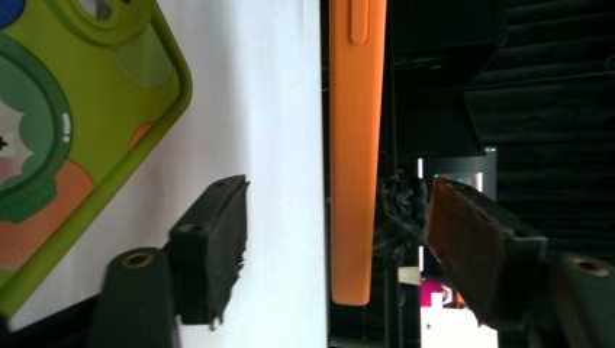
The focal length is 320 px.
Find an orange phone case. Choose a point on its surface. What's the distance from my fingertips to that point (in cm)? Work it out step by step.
Where the fingertips would meet: at (332, 192), depth ≈ 11.2 cm
Orange phone case: at (357, 15), depth ≈ 7.5 cm
Forward = object depth - fingertip depth = 7.5 - 11.2 = -3.7 cm
Right of the fingertips ≈ 0.3 cm
Down from the fingertips ≈ -4.5 cm
Distance = √(forward² + right² + down²) = √((-3.7)² + 0.3² + (-4.5)²) = 5.8 cm
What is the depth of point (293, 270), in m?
0.31
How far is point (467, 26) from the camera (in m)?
1.28
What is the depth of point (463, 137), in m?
1.46
